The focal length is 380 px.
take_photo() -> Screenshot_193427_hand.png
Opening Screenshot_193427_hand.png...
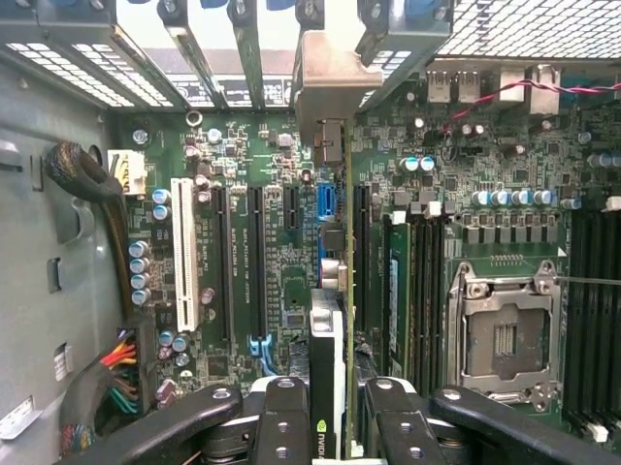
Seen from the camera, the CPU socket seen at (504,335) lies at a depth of twenty-four centimetres.
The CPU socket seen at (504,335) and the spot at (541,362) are three centimetres apart.
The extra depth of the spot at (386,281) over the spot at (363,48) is ten centimetres.
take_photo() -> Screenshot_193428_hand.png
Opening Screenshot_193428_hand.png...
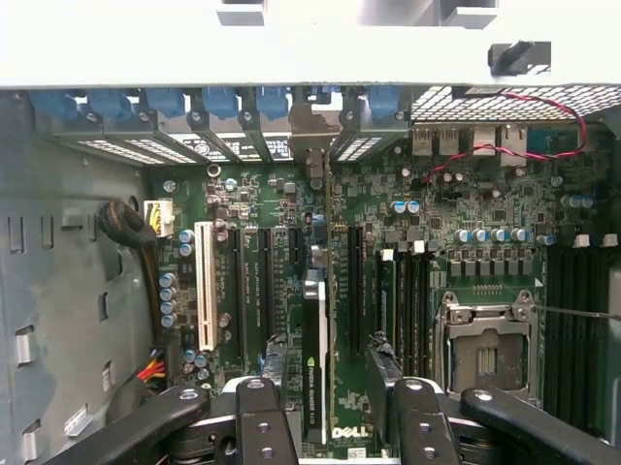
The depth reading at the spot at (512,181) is twenty-seven centimetres.
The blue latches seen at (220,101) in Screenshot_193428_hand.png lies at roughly fourteen centimetres from the camera.
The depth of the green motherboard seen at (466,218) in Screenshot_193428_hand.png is twenty-seven centimetres.
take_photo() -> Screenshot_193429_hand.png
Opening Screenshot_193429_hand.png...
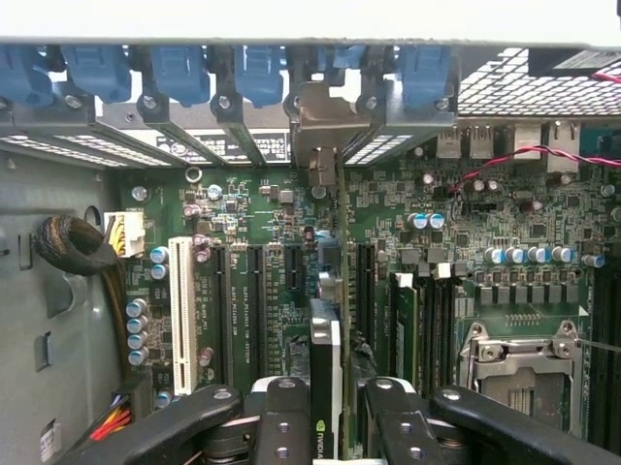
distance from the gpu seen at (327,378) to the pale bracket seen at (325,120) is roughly nine centimetres
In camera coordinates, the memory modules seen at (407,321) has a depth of twenty centimetres.
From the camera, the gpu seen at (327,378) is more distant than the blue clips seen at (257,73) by five centimetres.
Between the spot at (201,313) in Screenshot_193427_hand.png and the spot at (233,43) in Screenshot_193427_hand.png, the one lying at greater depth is the spot at (201,313) in Screenshot_193427_hand.png.
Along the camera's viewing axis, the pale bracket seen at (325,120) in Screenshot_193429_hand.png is eleven centimetres out.
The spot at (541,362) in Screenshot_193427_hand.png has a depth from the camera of twenty-five centimetres.
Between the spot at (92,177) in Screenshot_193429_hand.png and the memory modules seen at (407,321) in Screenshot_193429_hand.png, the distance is eighteen centimetres.
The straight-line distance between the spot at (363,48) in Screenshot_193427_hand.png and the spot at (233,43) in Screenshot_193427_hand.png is four centimetres.
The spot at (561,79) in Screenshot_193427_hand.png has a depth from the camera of twenty-two centimetres.
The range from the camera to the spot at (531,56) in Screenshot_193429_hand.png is nine centimetres.
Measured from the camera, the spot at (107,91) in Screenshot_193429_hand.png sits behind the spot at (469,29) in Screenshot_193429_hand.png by three centimetres.
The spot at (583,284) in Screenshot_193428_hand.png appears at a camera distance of twenty-seven centimetres.
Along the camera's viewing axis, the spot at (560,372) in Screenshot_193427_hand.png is twenty-five centimetres out.
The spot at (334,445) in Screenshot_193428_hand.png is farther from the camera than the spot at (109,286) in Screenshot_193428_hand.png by six centimetres.
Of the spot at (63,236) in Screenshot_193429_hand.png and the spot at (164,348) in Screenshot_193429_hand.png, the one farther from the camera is the spot at (164,348) in Screenshot_193429_hand.png.
